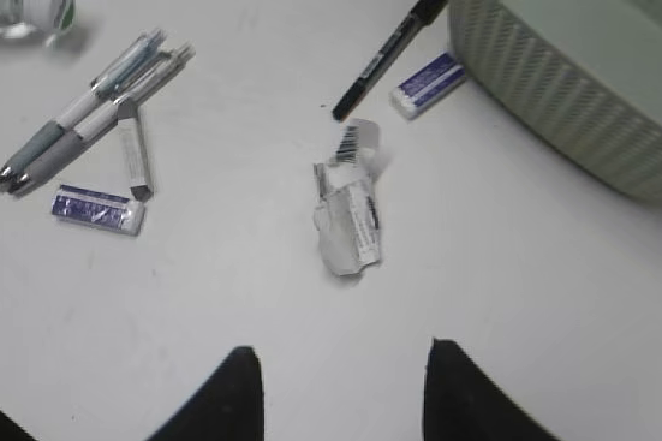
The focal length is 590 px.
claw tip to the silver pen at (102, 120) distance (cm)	31.3
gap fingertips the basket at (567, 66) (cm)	24.5
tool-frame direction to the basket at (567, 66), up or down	up
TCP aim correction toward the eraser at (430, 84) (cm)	right 5.9, then up 2.2
